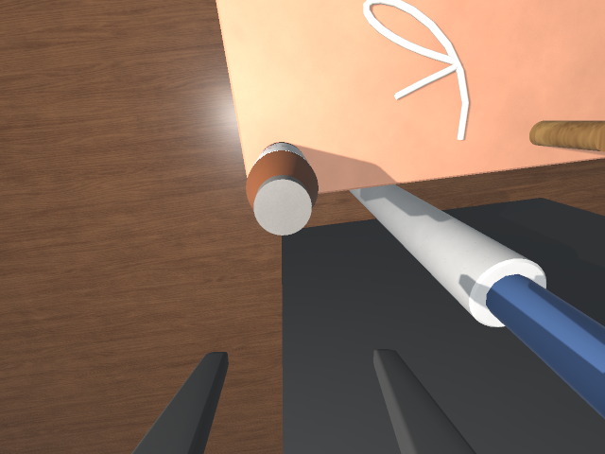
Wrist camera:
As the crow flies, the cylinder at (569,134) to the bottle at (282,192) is 27cm.
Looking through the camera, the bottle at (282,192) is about 15cm away.
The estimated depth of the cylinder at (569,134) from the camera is 25cm.
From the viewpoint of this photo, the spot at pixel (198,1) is 88cm away.
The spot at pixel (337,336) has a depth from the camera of 56cm.
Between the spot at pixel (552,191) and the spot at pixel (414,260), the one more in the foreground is the spot at pixel (414,260).
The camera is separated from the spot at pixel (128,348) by 126cm.
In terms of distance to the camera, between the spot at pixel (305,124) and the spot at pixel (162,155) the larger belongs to the spot at pixel (162,155).
